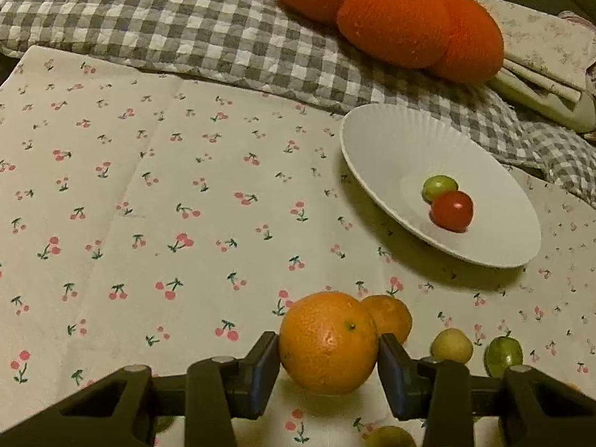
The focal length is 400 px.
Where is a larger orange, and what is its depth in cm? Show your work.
Position in the image: (327, 341)
Endpoints: (328, 291), (328, 394)
Span in pixels = 394 - 291 = 103 px
Real span ≈ 3.9 cm
Distance from the camera = focal length · real span / span in pixels = 400 · 3.9 / 103 = 15.1 cm
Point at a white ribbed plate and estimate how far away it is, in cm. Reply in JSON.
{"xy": [392, 147], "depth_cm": 38.3}
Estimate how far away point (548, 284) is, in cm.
36.7
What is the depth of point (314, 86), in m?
0.399
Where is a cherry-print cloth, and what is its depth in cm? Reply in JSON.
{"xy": [108, 217], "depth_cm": 23.6}
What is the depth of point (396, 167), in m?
0.378
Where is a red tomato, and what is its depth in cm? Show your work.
Position in the image: (452, 207)
Endpoints: (447, 229), (457, 190)
Span in pixels = √((457 - 447)² + (229 - 190)²) = 40 px
Real span ≈ 3.5 cm
Distance from the camera = focal length · real span / span in pixels = 400 · 3.5 / 40 = 35.0 cm
